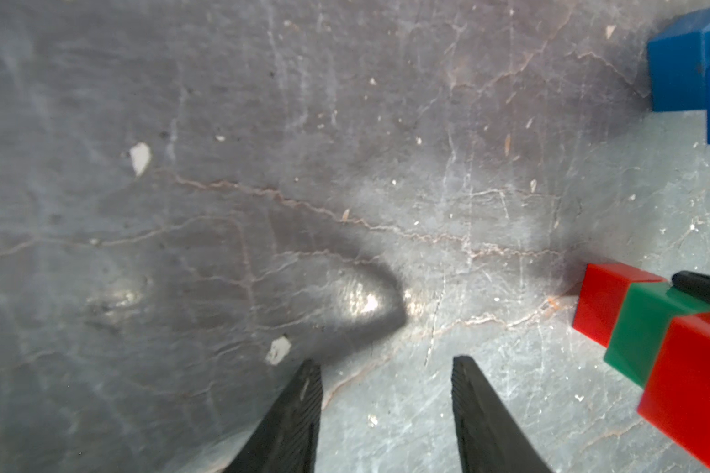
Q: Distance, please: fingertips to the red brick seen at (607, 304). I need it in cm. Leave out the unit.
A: 11
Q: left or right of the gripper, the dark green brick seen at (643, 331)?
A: right
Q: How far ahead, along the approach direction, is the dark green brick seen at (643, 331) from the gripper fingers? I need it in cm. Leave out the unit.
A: 2
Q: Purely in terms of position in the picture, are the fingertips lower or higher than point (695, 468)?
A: higher
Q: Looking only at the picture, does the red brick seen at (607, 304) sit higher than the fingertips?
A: yes
